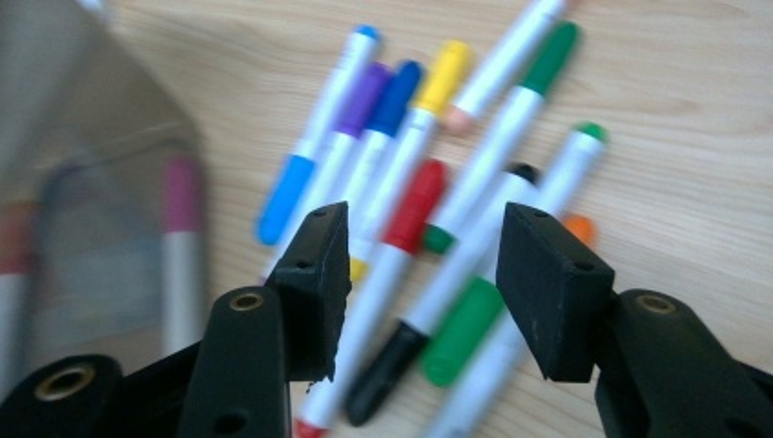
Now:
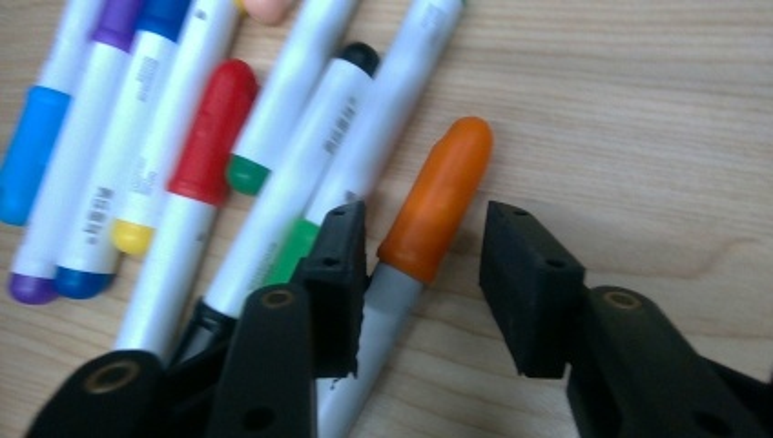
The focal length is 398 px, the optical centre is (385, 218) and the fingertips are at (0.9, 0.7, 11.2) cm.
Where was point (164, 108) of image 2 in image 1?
[386, 185]
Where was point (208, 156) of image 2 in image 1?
[413, 221]
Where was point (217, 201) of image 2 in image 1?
[414, 254]
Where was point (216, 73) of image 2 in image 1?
[422, 166]
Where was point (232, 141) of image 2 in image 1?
[428, 214]
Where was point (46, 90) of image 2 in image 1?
[301, 159]
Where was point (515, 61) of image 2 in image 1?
[634, 191]
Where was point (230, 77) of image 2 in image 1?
[433, 170]
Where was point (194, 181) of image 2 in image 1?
[402, 237]
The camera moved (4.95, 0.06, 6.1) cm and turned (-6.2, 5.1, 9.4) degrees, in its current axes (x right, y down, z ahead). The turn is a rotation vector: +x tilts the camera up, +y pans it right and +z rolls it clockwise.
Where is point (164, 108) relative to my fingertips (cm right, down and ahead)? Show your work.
Match in image 1: (386, 185)
Lens distortion: small
Without the rotation = (386, 185) rotated by (6.2, -5.1, -9.4) degrees = (341, 144)
Disparity in x = 341 - 164 = 177 px
Pixels from centre = 341 - 385 = -44 px
Depth = (focal length * move right - pixels from centre * move ahead) / disparity = (398 * 4.95 - (-44) * 6.1) / 177 = (1970.1 - (-268.4)) / 177 = 2238.5 / 177 = 12.6 cm
Right of the camera = (x - centre x) * depth / focal length = (164 - 385) * 12.6 / 398 = -7.0 cm
Down from the camera = (y - centre y) * depth / focal length = (108 - 218) * 12.6 / 398 = -3.5 cm
Offset = (right, down, depth) - fingertips = (-7.0, -3.5, 12.6) - (0.9, 0.7, 11.2) = (-7.9, -4.2, 1.4) cm
Is that point where the fingertips would close? no
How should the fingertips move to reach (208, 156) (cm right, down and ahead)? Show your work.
Match in image 1: (413, 221)
Lens distortion: small
Without the rotation = (413, 221) rotated by (6.2, -5.1, -9.4) degrees = (374, 176)
Disparity in x = 374 - 208 = 166 px
Pixels from centre = 374 - 385 = -11 px
Depth = (focal length * move right - pixels from centre * move ahead) / disparity = (398 * 4.95 - (-11) * 6.1) / 166 = (1970.1 - (-67.1)) / 166 = 2037.2 / 166 = 12.3 cm
Right of the camera = (x - centre x) * depth / focal length = (208 - 385) * 12.3 / 398 = -5.5 cm
Down from the camera = (y - centre y) * depth / focal length = (156 - 218) * 12.3 / 398 = -1.9 cm
Offset = (right, down, depth) - fingertips = (-5.5, -1.9, 12.3) - (0.9, 0.7, 11.2) = (-6.4, -2.6, 1.1) cm
Is that point where the fingertips would close? no
